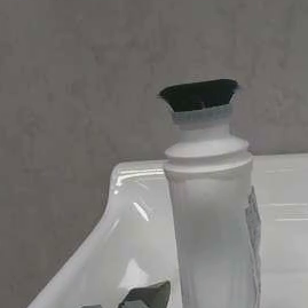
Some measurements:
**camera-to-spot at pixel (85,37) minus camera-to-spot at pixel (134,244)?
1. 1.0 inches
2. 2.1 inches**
2

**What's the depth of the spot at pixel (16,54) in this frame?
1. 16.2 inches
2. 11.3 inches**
1

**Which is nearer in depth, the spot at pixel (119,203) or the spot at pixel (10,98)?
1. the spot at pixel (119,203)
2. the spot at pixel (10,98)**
1

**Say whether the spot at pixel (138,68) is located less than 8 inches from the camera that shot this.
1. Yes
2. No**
2

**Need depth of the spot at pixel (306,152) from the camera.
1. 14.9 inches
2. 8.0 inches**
1

